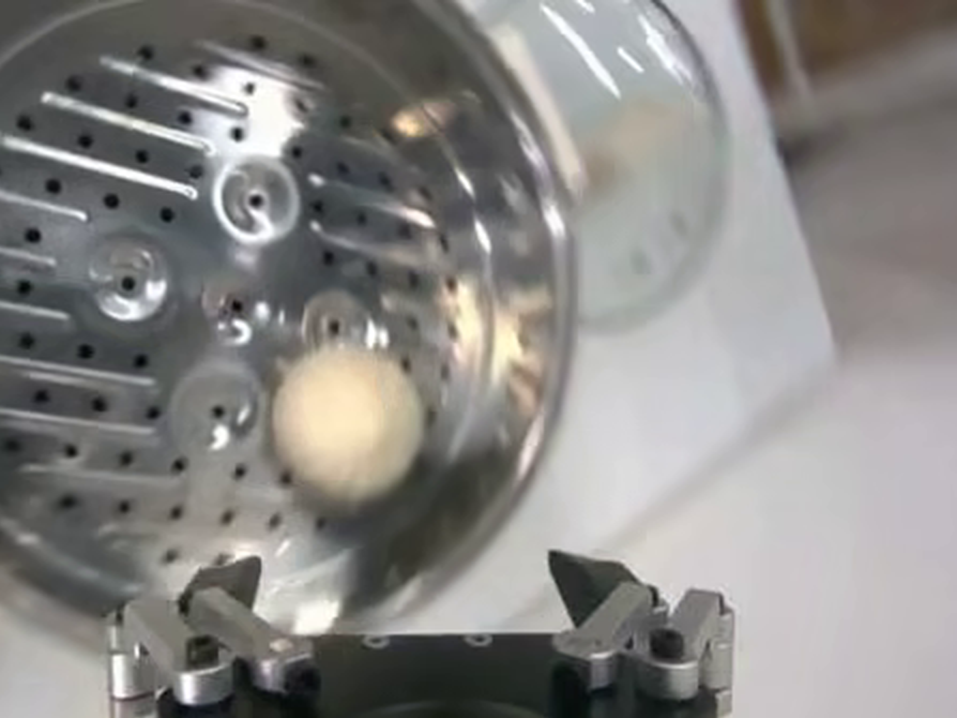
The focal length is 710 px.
how wide is the cream ball @ (x=345, y=423), more than 53 mm? Return a boolean.
Answer: true
What's the distance to the cream ball @ (x=345, y=423) from the camera position? No need to be exact.
Answer: ~319 mm
